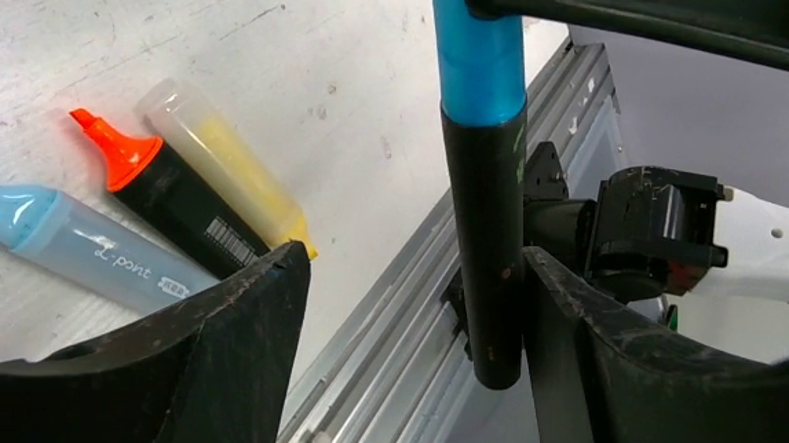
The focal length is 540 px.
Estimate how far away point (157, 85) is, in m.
0.215
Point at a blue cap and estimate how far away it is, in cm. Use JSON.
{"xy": [25, 204], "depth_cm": 16.9}
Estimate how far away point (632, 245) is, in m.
0.342
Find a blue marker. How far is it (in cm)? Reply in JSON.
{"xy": [47, 226], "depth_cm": 17.2}
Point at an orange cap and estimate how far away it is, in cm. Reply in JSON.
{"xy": [127, 156], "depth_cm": 19.4}
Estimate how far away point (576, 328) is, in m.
0.088
